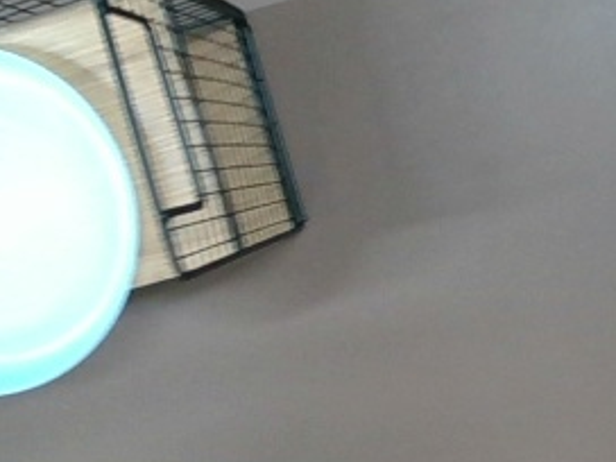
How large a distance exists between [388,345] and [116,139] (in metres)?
0.251

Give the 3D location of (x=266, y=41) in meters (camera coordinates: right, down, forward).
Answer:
(-0.027, -0.132, 0.624)

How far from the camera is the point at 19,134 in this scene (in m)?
0.490

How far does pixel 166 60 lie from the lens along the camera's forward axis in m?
0.475

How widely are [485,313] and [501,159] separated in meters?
0.110

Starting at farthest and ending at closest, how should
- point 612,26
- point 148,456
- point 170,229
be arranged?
point 148,456
point 612,26
point 170,229

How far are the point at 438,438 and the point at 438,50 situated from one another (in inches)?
10.87

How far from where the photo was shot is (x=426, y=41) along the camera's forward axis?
0.599 metres

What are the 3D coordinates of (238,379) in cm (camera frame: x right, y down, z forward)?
(-4.8, 10.8, 65.8)

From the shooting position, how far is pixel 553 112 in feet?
1.918

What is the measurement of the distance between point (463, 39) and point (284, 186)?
0.160m

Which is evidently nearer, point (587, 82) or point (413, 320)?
point (587, 82)

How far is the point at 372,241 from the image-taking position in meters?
0.624

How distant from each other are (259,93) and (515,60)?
17.7 centimetres

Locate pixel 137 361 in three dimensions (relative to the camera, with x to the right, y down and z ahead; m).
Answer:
(-0.123, 0.096, 0.674)

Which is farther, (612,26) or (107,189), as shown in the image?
(612,26)

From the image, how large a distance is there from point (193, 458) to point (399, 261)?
21.6 cm

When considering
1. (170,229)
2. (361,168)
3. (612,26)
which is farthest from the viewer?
(361,168)

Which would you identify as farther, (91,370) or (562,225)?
(91,370)

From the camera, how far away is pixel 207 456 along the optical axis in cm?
67.0

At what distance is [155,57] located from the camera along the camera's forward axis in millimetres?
471

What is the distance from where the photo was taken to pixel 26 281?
49.9cm

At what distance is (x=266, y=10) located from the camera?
2.038ft
